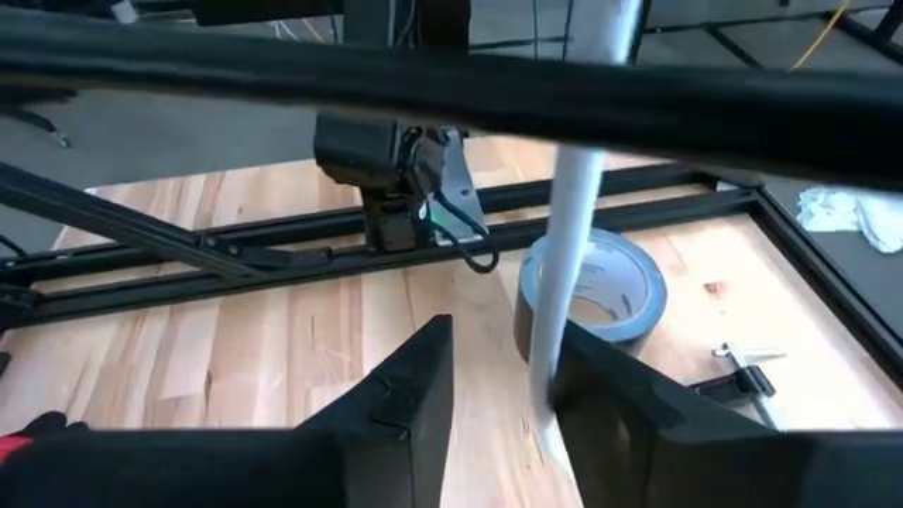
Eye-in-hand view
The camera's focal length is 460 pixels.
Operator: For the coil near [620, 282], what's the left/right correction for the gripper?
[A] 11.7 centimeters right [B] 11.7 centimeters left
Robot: [A]
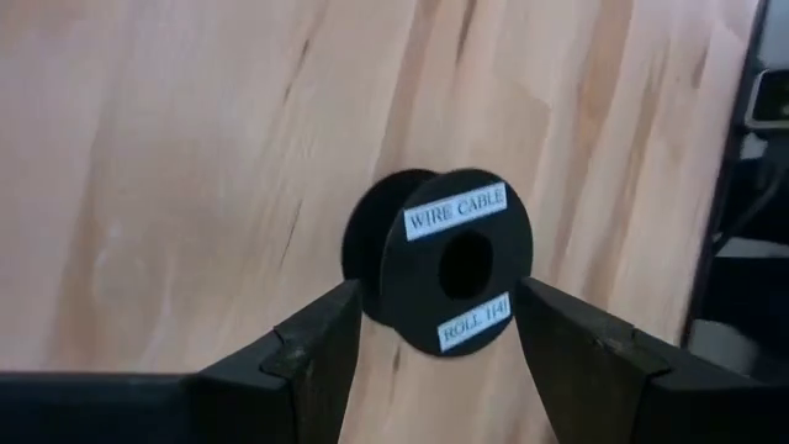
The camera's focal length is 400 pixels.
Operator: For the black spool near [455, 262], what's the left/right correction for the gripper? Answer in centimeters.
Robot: 1.1 centimeters right.
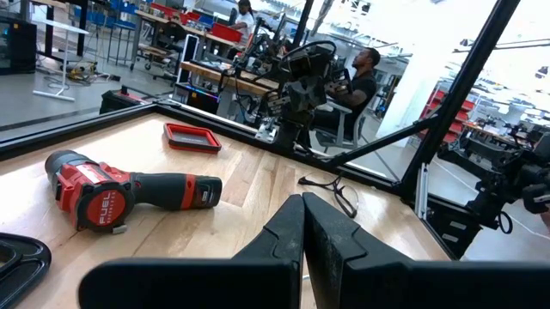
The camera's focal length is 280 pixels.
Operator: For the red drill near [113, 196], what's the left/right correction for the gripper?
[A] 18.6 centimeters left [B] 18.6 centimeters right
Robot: [A]
